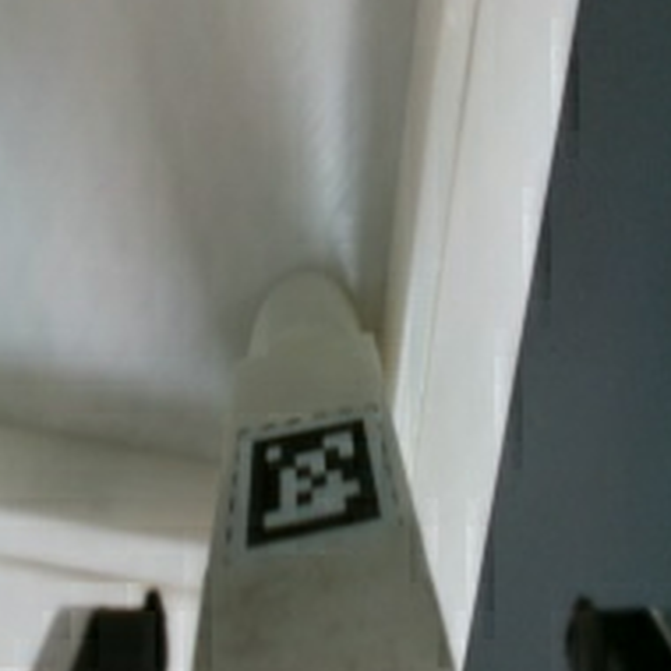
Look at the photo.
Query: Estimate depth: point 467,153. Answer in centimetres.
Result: 12.1 centimetres
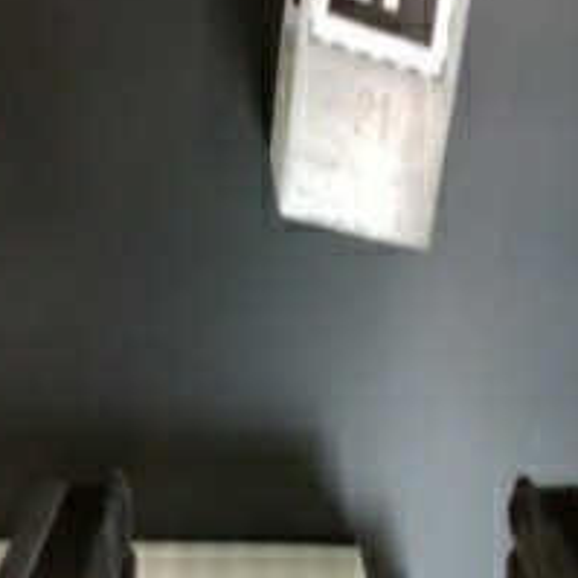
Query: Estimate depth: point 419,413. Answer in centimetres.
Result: 13.4 centimetres
